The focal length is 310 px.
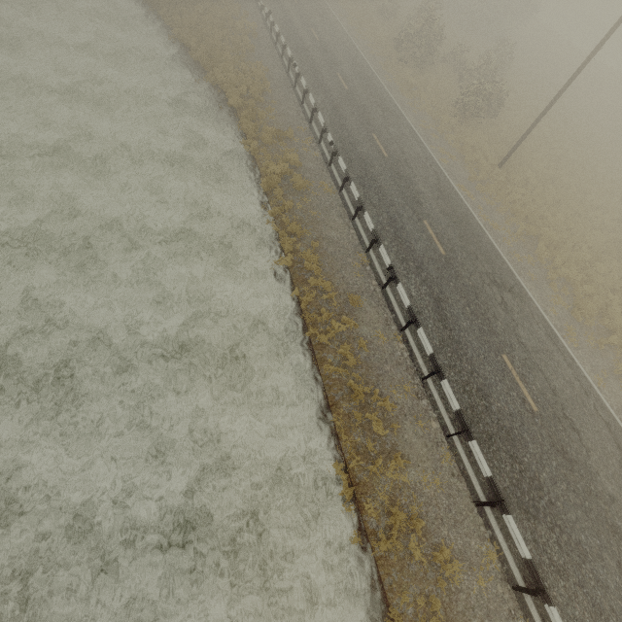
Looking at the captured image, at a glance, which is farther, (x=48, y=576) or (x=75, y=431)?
(x=75, y=431)

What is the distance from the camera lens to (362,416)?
33.4ft

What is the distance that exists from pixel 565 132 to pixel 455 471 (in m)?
31.0

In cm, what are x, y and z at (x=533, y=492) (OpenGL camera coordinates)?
(700, -571, -980)

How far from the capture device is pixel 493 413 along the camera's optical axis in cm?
1094

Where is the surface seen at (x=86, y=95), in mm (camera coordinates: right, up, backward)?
(-11885, 11421, -16500)

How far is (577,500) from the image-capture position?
32.6 ft

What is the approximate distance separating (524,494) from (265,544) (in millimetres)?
8024

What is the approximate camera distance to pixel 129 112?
16531mm

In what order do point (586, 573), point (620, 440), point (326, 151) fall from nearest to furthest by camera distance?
point (586, 573) → point (620, 440) → point (326, 151)

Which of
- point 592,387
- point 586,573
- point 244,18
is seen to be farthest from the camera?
point 244,18

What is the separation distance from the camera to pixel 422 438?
10203mm

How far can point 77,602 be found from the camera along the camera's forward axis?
714 centimetres

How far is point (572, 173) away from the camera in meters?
22.5

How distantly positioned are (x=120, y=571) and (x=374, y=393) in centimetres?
824

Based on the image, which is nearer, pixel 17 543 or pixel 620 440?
pixel 17 543

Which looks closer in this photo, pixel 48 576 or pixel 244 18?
pixel 48 576

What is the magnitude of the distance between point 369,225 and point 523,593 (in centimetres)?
1314

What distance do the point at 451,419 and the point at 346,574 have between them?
5586 mm

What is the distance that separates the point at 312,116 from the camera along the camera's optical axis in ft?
59.7
